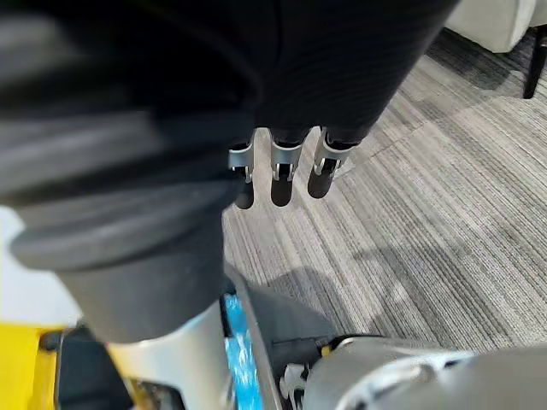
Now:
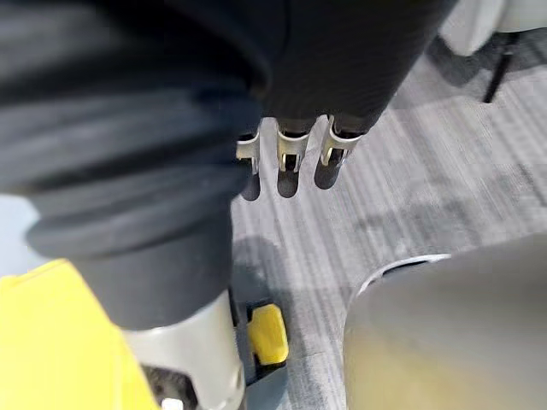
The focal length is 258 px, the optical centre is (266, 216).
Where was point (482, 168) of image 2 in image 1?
out of view
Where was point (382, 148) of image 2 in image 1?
[428, 156]
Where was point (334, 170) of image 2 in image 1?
on the gripper
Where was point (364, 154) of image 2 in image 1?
[409, 165]
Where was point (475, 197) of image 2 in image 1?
out of view
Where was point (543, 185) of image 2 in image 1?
out of view
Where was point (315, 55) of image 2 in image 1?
on the gripper
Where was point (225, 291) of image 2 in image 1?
on the gripper
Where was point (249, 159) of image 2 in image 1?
on the gripper
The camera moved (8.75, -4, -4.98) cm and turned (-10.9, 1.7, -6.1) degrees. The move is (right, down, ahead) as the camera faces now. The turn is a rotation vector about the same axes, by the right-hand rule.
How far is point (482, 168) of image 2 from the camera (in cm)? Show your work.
Match in image 1: out of view, so can't triangulate
Estimated depth ≈ 49.6 cm
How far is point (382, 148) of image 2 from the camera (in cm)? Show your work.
Match in image 1: (428, 156)
Lens distortion: small
Corrected for the turn = (428, 156) rotated by (10.9, -1.7, 6.1) degrees = (435, 121)
Parallax in x = 435 - 382 = 53 px
Pixels from centre = 435 - 266 = 169 px
Depth = (focal length * move right - pixels from centre * move ahead) / parallax = (258 * 8.75 - 169 * (-4.98)) / 53 = (2257.5 - (-841.62)) / 53 = 3099.12 / 53 = 58.5 cm
